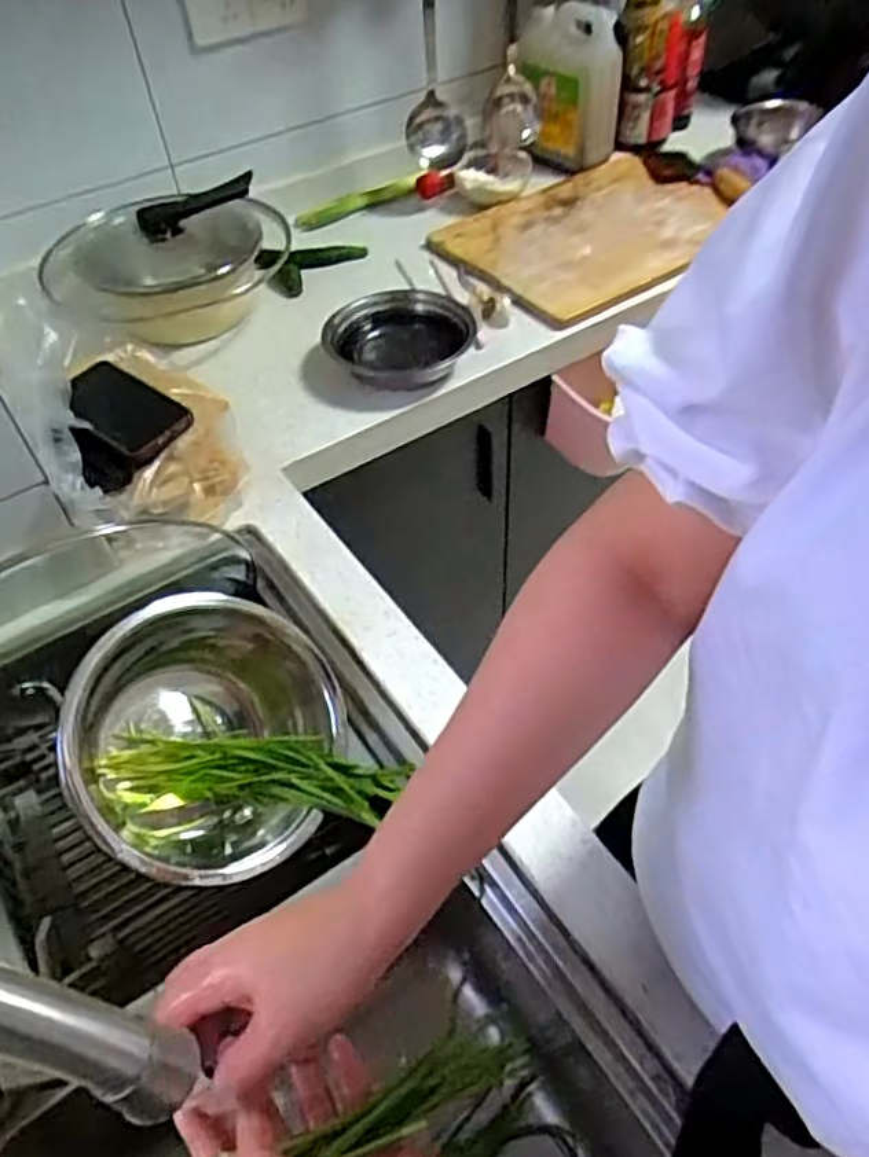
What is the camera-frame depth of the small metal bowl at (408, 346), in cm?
95.3
